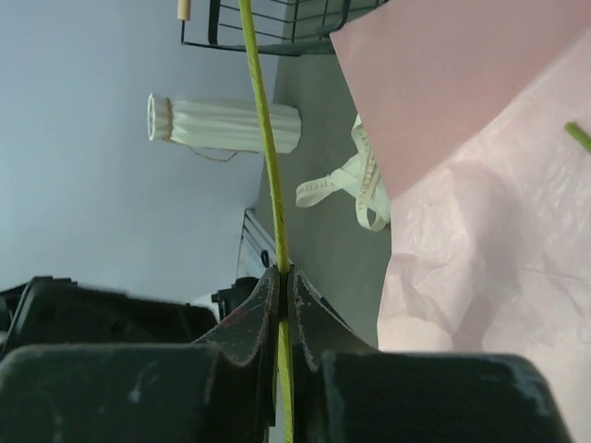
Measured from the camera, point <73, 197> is 26.8 inches away.
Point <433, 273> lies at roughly 13.8 inches from the camera.
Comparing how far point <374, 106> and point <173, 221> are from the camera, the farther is point <173, 221>.
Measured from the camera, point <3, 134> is 23.4 inches away.
